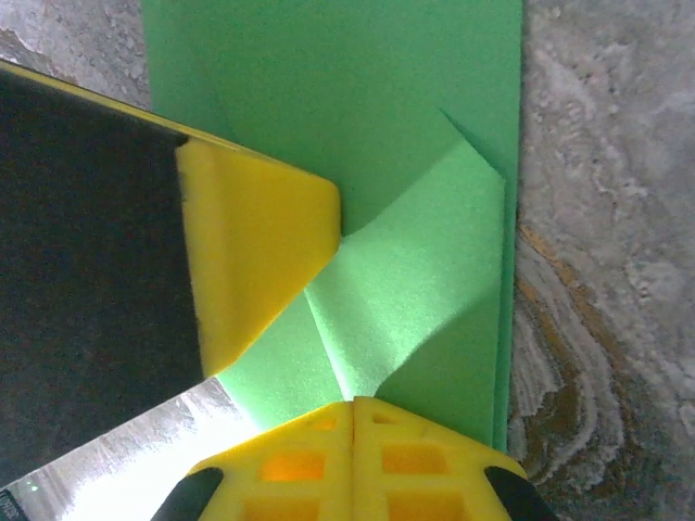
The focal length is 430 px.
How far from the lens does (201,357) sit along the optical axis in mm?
60

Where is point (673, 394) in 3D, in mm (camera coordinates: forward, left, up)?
(62, -48, -20)

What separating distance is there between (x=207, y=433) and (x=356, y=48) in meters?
0.12

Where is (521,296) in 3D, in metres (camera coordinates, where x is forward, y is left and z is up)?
(0.072, -0.029, -0.006)

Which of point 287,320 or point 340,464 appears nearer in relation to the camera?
point 340,464

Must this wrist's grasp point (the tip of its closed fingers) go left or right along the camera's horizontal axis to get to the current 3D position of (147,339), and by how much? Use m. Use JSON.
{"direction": "left", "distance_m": 0.028}

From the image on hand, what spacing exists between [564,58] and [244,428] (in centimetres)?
12.1

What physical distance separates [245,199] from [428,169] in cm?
3.2

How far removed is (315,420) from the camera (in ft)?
0.26

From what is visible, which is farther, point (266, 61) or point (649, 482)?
point (266, 61)

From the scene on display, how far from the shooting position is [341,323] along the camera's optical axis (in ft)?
0.30

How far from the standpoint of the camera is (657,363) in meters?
0.06

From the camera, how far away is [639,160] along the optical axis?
59mm

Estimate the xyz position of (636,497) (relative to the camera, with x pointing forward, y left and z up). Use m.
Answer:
(0.068, -0.047, -0.038)

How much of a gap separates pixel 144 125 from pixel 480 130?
0.165 ft

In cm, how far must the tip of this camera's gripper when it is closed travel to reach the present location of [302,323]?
2.5

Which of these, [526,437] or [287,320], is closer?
[526,437]

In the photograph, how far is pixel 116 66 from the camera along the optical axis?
0.12 metres

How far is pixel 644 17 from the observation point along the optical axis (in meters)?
0.06

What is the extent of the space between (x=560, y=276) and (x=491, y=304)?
0.01m

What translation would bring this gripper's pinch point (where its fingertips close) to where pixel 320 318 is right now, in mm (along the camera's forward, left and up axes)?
(4, 8, 22)

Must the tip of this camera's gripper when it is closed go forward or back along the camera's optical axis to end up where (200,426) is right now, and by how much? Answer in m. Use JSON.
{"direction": "forward", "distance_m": 0.048}

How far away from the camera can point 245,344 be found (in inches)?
2.57

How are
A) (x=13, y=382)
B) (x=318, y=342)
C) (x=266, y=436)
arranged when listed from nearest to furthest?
(x=13, y=382) → (x=266, y=436) → (x=318, y=342)

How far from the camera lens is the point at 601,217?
63 millimetres

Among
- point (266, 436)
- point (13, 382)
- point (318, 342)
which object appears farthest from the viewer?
point (318, 342)

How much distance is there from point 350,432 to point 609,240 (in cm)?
5.3
